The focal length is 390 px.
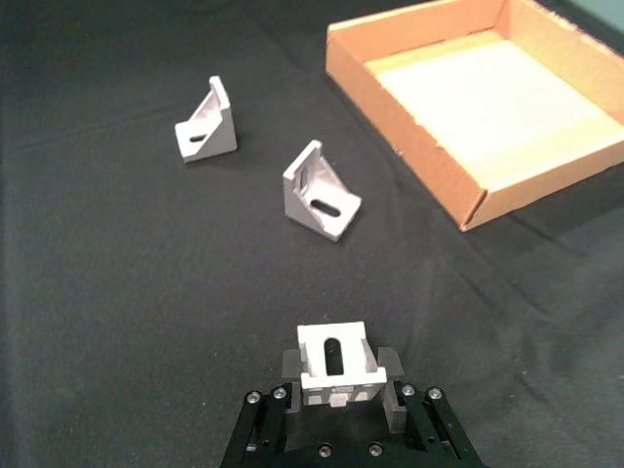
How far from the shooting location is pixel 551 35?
34.9cm

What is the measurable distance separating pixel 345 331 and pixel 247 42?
318 mm

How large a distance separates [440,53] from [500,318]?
268mm

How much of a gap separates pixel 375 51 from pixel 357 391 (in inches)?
12.22

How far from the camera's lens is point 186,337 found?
21.1 centimetres

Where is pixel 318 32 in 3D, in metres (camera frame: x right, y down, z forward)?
(0.007, -0.204, 0.386)

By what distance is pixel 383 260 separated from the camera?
0.242 m

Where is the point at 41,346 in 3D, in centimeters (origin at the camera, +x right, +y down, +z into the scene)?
(-14.6, 6.0, 20.5)

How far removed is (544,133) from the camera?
31.3 cm

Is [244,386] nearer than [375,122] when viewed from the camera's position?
Yes

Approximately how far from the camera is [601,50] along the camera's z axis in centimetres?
31.9

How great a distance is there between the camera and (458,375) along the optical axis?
0.205m

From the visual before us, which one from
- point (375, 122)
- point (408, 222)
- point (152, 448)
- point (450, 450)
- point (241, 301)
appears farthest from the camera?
point (375, 122)

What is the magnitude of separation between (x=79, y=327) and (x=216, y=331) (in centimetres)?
7.6

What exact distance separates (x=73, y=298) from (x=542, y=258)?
29.0cm

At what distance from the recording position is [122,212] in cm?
25.5

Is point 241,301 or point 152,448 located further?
point 241,301

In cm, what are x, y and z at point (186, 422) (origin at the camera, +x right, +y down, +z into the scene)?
(-6.1, 9.3, 18.8)

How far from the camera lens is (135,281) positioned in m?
0.228

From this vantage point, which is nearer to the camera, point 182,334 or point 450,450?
point 450,450

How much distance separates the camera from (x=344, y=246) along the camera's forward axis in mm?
246

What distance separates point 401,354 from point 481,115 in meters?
0.221

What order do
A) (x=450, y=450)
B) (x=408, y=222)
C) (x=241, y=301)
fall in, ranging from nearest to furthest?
(x=450, y=450)
(x=241, y=301)
(x=408, y=222)
